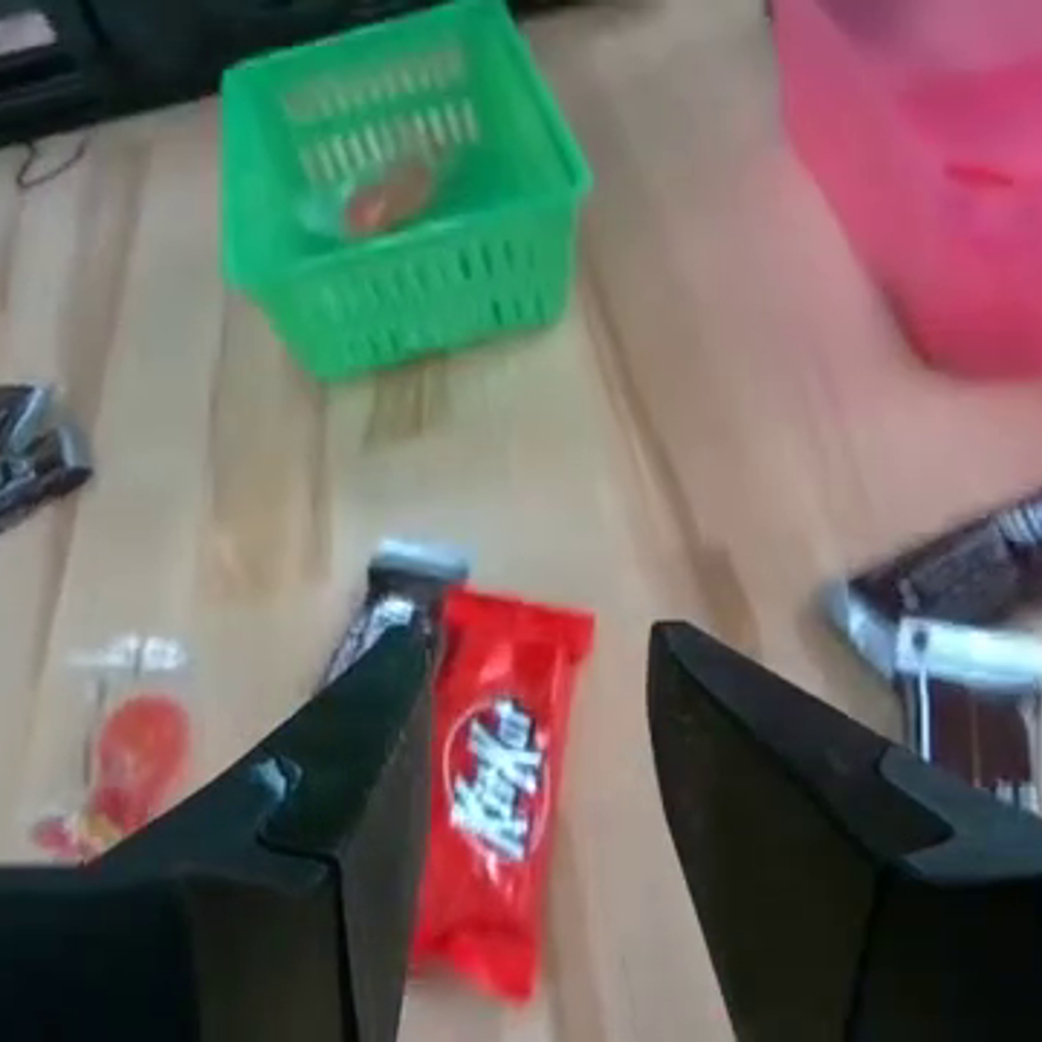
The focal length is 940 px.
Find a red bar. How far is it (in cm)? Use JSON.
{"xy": [493, 768], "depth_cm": 21.1}
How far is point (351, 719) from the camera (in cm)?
7.9
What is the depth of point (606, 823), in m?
0.212
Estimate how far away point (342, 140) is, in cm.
38.9
